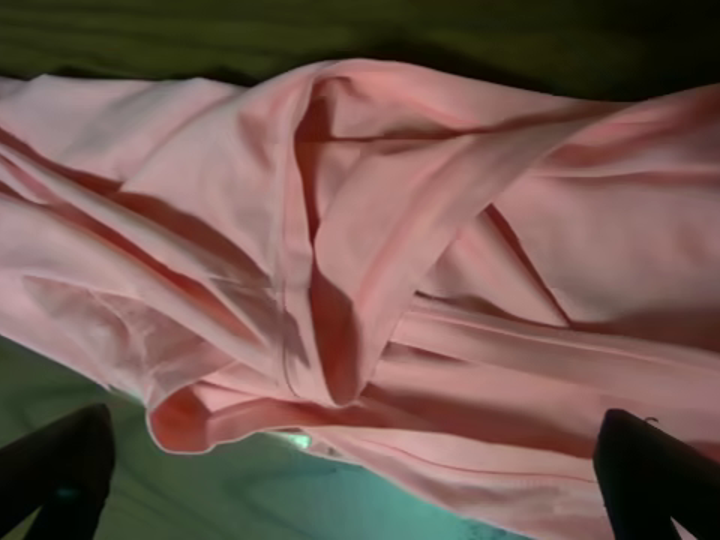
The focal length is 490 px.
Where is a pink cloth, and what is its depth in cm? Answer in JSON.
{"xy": [405, 260], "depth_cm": 20.5}
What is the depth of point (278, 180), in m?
0.218
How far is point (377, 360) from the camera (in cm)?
21.7
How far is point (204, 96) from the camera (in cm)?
23.0
